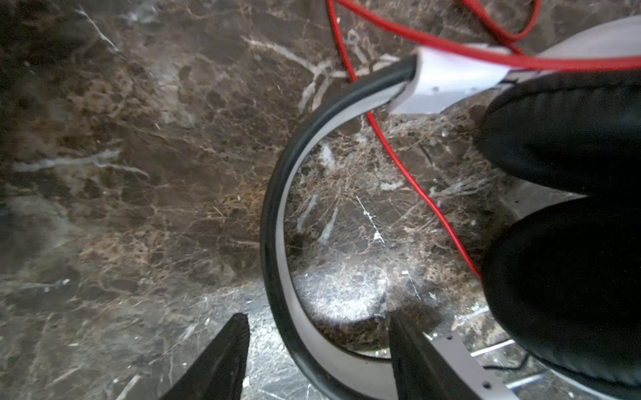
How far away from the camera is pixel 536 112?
0.098m

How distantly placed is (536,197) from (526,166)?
5.5 centimetres

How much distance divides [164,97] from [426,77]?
5.14 inches

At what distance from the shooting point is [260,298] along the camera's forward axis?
0.136 meters

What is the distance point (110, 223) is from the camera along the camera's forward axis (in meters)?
0.120

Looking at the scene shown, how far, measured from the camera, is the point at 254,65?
0.129 metres

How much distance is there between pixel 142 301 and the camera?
0.409 feet

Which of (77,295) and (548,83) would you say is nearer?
(548,83)

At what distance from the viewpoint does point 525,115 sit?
0.336 ft

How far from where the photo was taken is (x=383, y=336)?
0.260ft

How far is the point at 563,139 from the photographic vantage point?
10.0 centimetres

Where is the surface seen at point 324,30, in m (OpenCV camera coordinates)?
(0.004, -0.095, 0.135)

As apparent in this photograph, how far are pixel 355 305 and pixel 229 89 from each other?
145 mm

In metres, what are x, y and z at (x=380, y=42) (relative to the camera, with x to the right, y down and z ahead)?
(0.040, -0.093, 0.141)

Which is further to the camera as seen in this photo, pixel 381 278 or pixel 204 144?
pixel 381 278

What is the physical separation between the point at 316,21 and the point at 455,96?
0.091 m

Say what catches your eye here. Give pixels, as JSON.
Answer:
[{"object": "grey-and-black headband", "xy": [277, 214]}]

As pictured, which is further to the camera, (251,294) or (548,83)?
(251,294)
